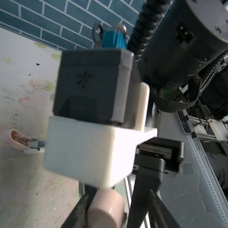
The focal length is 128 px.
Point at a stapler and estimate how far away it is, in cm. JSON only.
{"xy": [106, 209], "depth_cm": 7.8}
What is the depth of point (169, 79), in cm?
11.9
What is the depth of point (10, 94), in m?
0.316
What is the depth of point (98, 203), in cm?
8.0
